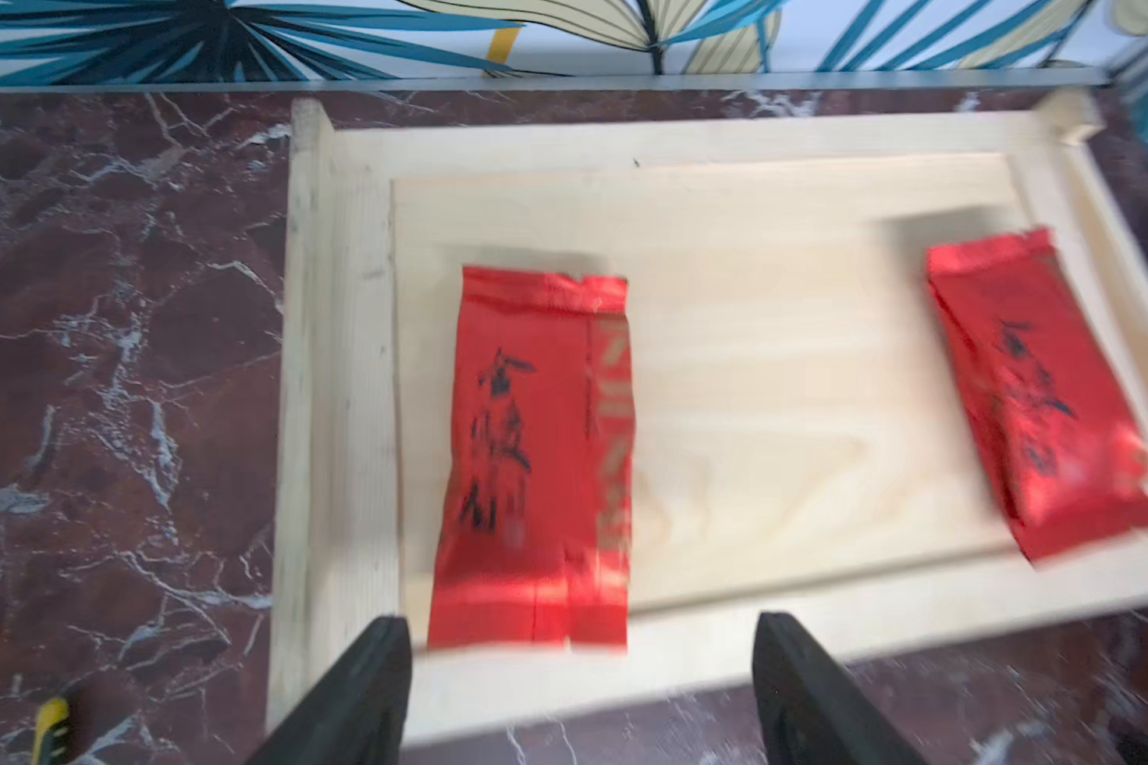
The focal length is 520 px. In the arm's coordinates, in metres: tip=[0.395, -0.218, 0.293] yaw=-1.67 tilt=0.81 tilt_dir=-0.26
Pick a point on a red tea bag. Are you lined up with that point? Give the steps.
Red tea bag: pixel (531, 556)
Spot straight below the gripper: (548, 598)
Gap right in the picture ~ -0.005 m
Gap up in the picture ~ 0.011 m
Picture right, in the arm's axes = (cos(yaw), sin(yaw)) = (cos(-1.67), sin(-1.67)) = (-0.099, -0.995)
Picture up, in the arm's axes = (-sin(yaw), cos(yaw)) = (0.995, -0.099)
Move = gap right * picture right + gap up * picture up = -0.005 * (-0.099, -0.995) + 0.011 * (0.995, -0.099) = (0.011, 0.004) m
Goal = tip + move = (0.395, -0.218) + (0.011, 0.004) = (0.406, -0.214) m
Length of the move = sqrt(0.011**2 + 0.004**2) = 0.012 m
Lined up (within 0.02 m)? 0.012 < 0.02, so yes
